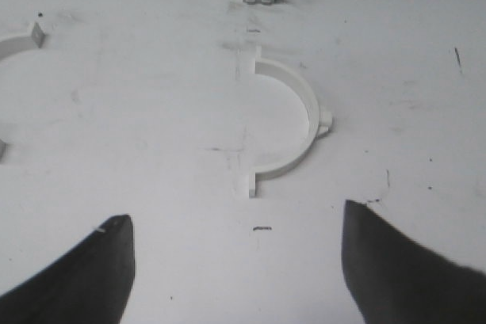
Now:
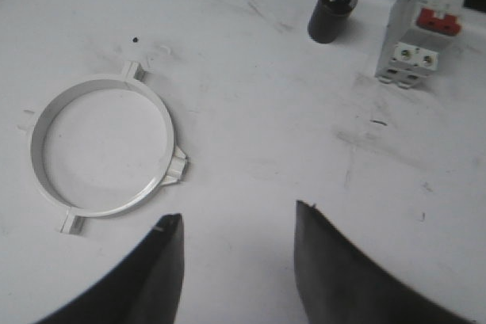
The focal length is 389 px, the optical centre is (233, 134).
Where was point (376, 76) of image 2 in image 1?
[244, 0]
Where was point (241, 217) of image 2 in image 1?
[151, 120]
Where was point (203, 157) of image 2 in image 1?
[111, 84]
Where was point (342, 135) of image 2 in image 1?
[226, 45]
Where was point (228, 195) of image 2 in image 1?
[137, 106]
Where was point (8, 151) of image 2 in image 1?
out of view
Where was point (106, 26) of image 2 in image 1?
[14, 10]
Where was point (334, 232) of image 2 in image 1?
on the gripper
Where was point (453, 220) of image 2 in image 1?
[329, 83]
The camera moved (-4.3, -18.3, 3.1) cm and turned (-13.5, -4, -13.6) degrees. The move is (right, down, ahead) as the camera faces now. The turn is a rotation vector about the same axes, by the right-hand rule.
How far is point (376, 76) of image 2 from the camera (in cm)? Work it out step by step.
Same point in image 1: (244, 0)
Lens distortion: small
Without the rotation = (244, 0) rotated by (13.5, 4, 13.6) degrees = (321, -104)
Disparity in y = -104 - 76 = -180 px
Pixels from centre = -104 - 134 = -238 px
Depth = (focal length * move down - pixels from centre * move ahead) / disparity = (389 * (-18.3) - (-238) * 3.1) / (-180) = (-7118.7 - (-737.8)) / (-180) = -6380.9 / (-180) = 35.4 cm
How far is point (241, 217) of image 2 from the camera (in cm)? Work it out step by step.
Same point in image 1: (151, 120)
Lens distortion: small
Without the rotation = (151, 120) rotated by (13.5, 4, 13.6) degrees = (193, 11)
Disparity in y = 11 - 217 = -206 px
Pixels from centre = 11 - 134 = -123 px
Depth = (focal length * move down - pixels from centre * move ahead) / disparity = (389 * (-18.3) - (-123) * 3.1) / (-206) = (-7118.7 - (-381.3)) / (-206) = -6737.4 / (-206) = 32.7 cm
